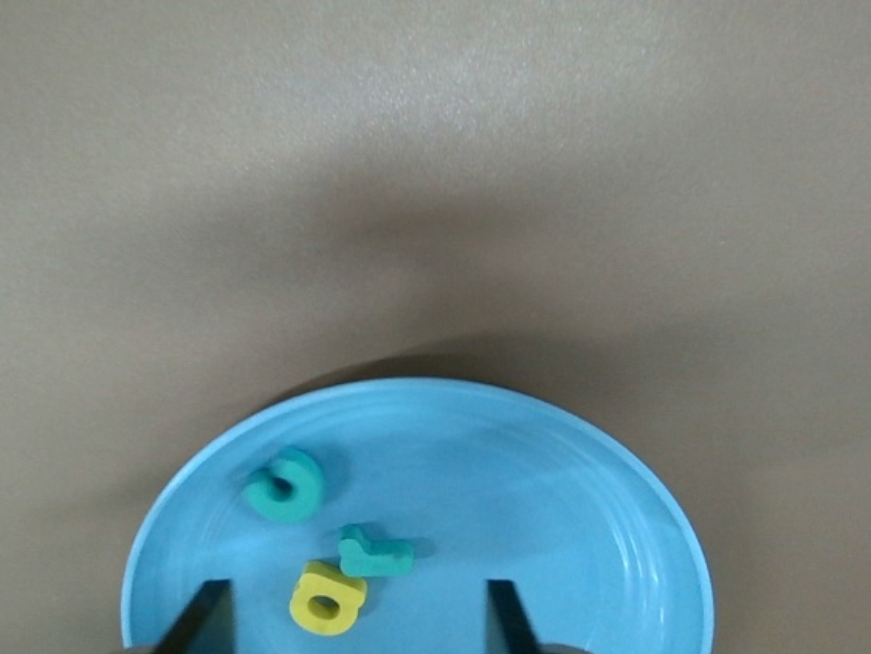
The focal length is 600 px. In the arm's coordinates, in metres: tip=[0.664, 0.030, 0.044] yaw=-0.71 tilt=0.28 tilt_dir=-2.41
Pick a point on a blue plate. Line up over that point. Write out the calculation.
Blue plate: pixel (561, 496)
Spot straight below the gripper: (371, 511)
Error right in the picture ≈ 0.064 m
Error up in the picture ≈ 0.008 m
Picture right, in the arm's axes = (cos(yaw), sin(yaw)) = (cos(-0.71), sin(-0.71)) = (0.758, -0.652)
Picture up, in the arm's axes = (-sin(yaw), cos(yaw)) = (0.652, 0.758)
Move = error right * picture right + error up * picture up = 0.064 * (0.758, -0.652) + 0.008 * (0.652, 0.758) = (0.054, -0.036) m
Target = tip + move = (0.664, 0.030) + (0.054, -0.036) = (0.718, -0.006) m
Distance to move = sqrt(0.054^2 + (-0.036)^2) = 0.065 m
Lined up before moving (within 0.02 m)? 0.065 >= 0.02, so no
